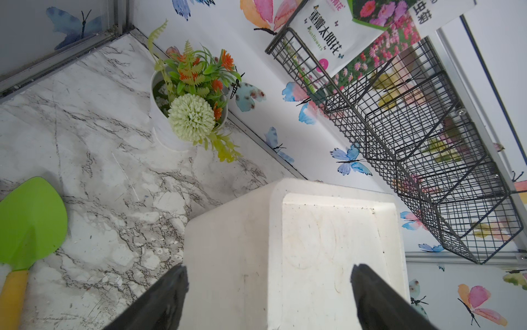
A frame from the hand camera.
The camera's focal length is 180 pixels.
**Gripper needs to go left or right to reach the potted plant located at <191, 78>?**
left

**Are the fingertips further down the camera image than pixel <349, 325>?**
no

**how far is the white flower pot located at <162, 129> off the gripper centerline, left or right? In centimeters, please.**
left by 18.3

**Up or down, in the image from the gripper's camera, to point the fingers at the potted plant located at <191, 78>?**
up

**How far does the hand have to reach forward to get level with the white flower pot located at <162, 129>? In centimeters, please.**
25.6

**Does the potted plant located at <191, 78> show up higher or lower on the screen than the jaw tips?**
higher

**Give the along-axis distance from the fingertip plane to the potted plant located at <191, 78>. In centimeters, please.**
23.9

